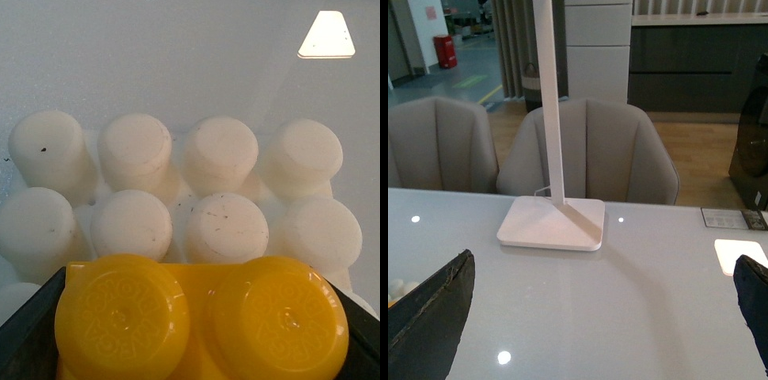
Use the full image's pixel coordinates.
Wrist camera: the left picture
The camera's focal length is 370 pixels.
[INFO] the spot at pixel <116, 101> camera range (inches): 6.6
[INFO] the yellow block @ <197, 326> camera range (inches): 3.1
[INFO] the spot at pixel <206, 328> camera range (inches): 3.1
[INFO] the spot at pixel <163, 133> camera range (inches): 5.0
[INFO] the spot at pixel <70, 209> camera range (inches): 4.5
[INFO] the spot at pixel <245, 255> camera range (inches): 4.5
